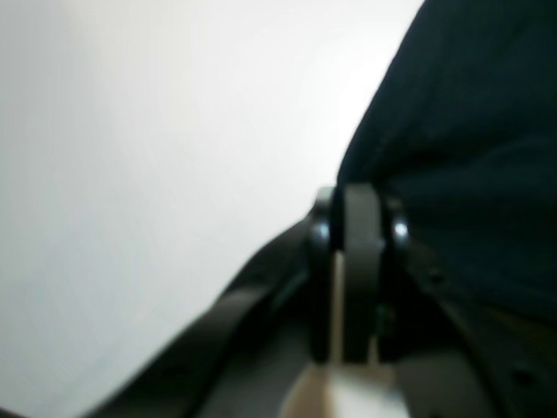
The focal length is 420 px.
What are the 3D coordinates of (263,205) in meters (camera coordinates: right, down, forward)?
(-0.006, -0.001, 0.196)

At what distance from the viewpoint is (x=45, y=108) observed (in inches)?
8.89

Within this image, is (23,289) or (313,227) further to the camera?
(23,289)

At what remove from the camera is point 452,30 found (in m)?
0.183

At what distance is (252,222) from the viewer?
19.4 centimetres

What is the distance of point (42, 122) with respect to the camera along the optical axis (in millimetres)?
224

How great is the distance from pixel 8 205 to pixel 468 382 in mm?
215

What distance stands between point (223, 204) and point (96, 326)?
0.074 meters

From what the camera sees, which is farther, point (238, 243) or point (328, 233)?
point (238, 243)

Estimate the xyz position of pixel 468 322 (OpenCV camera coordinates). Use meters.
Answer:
(0.033, 0.020, 0.069)

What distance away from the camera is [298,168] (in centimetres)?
19.8

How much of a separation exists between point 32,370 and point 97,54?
15.0 cm

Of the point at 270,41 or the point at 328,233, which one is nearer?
the point at 328,233

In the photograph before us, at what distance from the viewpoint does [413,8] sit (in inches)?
8.33

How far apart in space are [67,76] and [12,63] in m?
0.030

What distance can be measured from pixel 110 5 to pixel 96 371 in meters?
0.180

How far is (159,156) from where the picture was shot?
210 millimetres

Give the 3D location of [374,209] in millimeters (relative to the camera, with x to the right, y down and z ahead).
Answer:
(24, 0, 103)

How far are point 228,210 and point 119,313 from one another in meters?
0.063

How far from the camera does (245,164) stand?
203mm

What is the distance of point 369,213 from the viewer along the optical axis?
4.03 inches
